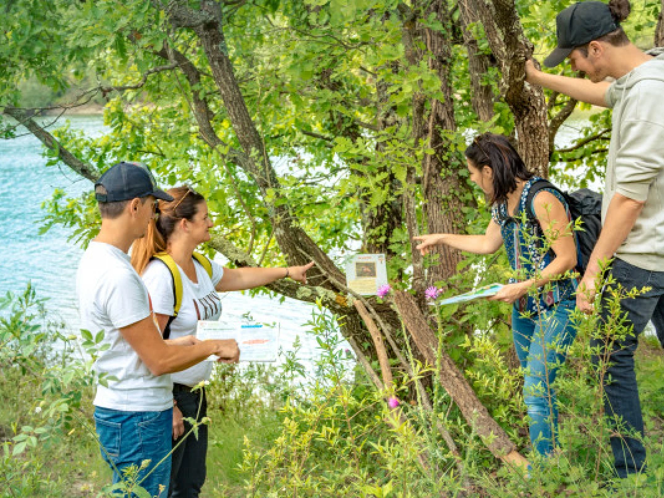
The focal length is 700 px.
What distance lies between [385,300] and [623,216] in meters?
1.83

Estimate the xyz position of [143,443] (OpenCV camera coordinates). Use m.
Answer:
(-0.66, 0.68, 2.43)

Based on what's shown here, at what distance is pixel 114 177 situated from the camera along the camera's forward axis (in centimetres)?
233

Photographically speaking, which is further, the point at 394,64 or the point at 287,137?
the point at 287,137

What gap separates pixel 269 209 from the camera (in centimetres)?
421

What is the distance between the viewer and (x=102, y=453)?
2.42 meters

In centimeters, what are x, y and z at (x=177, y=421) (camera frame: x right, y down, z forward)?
(-63, 70, 282)

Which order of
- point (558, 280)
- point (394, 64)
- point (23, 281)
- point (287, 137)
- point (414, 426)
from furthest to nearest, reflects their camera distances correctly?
point (23, 281) > point (287, 137) > point (394, 64) > point (558, 280) > point (414, 426)

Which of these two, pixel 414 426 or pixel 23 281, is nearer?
pixel 414 426

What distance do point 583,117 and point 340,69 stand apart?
1429cm

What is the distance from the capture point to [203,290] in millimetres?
3024

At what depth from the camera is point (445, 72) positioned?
469 centimetres

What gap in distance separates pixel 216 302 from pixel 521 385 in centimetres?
195

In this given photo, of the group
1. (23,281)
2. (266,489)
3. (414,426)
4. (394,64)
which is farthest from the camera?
(23,281)

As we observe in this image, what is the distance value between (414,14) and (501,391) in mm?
2786

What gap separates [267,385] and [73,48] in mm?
2495

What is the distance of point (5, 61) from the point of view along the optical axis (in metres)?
4.54

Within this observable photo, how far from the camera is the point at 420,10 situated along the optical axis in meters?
4.45

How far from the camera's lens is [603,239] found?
98.8 inches

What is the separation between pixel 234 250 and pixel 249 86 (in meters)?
1.26

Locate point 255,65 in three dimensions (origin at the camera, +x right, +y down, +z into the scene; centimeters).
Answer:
(-56, -135, 515)

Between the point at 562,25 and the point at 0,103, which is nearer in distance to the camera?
the point at 562,25

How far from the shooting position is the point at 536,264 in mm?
2491
